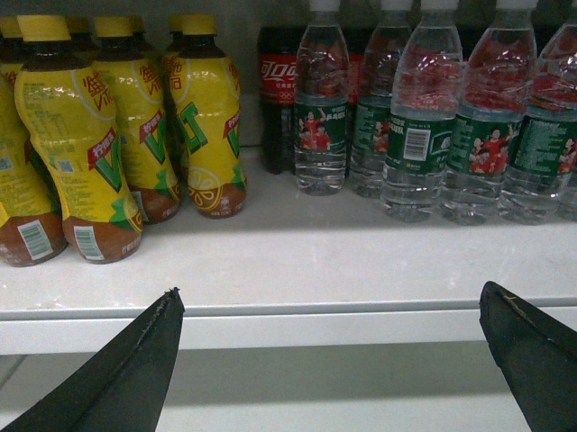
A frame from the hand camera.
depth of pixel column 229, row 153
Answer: The camera is 14.8in from pixel column 229, row 153.
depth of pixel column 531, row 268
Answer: The camera is 13.2in from pixel column 531, row 268.
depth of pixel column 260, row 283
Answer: The camera is 12.5in from pixel column 260, row 283.
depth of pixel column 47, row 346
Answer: The camera is 11.2in from pixel column 47, row 346.
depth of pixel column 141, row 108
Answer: The camera is 12.8in from pixel column 141, row 108.
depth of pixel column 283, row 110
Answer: The camera is 18.1in from pixel column 283, row 110.
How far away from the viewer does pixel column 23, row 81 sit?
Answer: Approximately 10.0in.
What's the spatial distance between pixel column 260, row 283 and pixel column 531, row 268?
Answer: 9.9in
